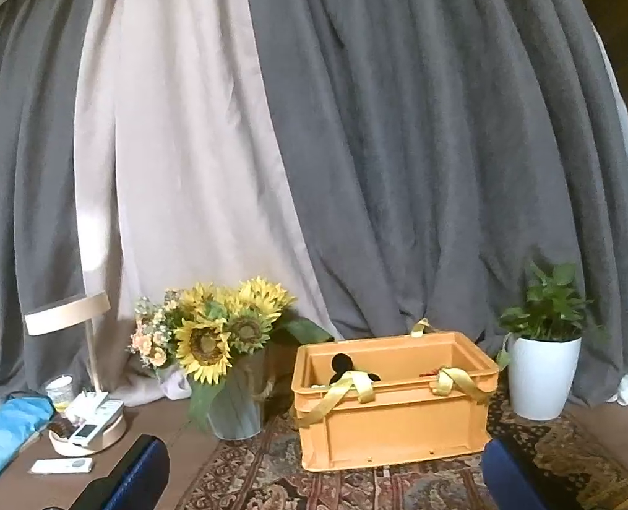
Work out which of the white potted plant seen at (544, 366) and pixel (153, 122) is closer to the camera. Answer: Between the white potted plant seen at (544, 366) and pixel (153, 122), the one that comes first in depth is the white potted plant seen at (544, 366).
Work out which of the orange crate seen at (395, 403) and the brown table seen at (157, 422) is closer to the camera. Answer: Between the orange crate seen at (395, 403) and the brown table seen at (157, 422), the one that comes first in depth is the orange crate.
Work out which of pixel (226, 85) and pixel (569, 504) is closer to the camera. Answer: Between pixel (226, 85) and pixel (569, 504), the one that comes first in depth is pixel (569, 504).
